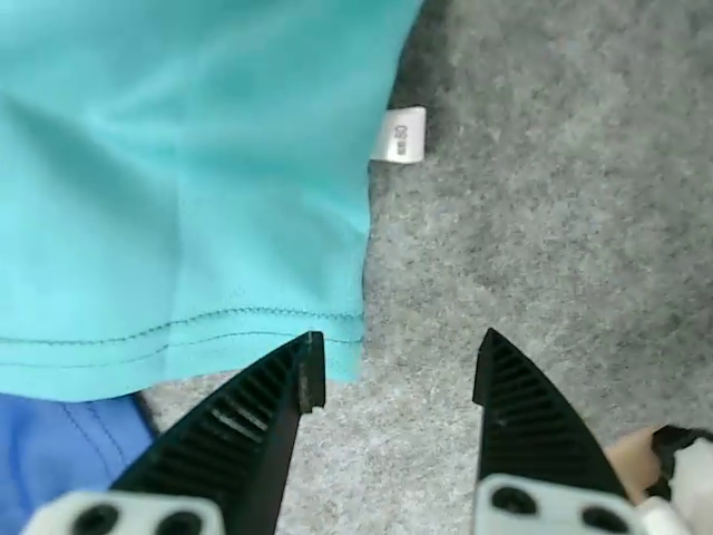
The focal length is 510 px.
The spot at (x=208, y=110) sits 130 mm from the camera.
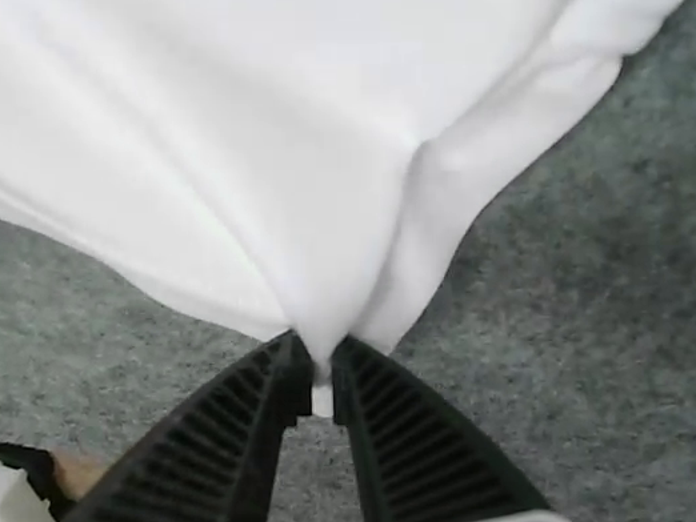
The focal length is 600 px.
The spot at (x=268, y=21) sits 108 mm from the camera.
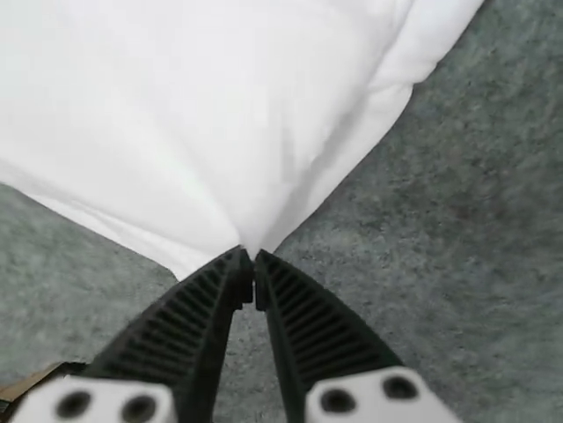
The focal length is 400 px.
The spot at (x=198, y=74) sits 114 mm from the camera.
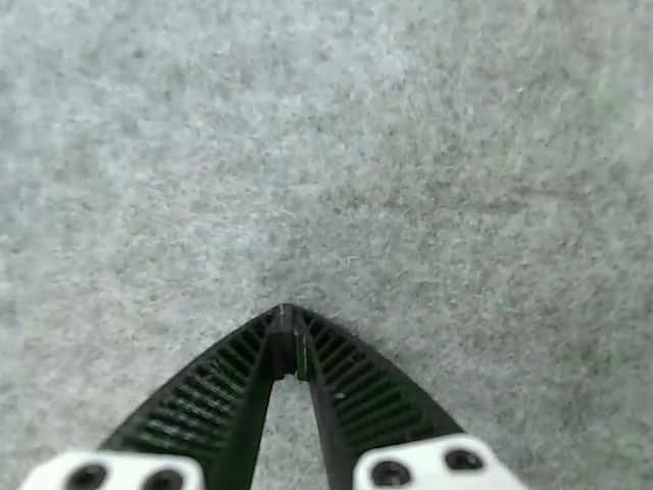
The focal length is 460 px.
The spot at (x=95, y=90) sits 116 mm from the camera.
